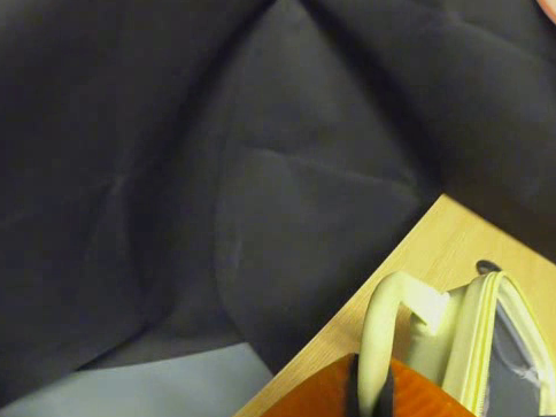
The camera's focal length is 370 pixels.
Question: Who's closer to the camera, the spot at 149,261 or the spot at 350,1?
Answer: the spot at 350,1

Question: Distance of the spot at 327,203 from the lens?
Answer: 29.9 inches

Question: Find the distance between the spot at 296,0 and the camera.
Answer: 23.2 inches

Question: depth of the spot at 462,133
Answer: 21.8 inches

Question: Could you estimate how far the spot at 293,102 is from the camera?
Answer: 26.9 inches

Question: What's the camera depth reading for the spot at 403,120?
Answer: 24.4 inches

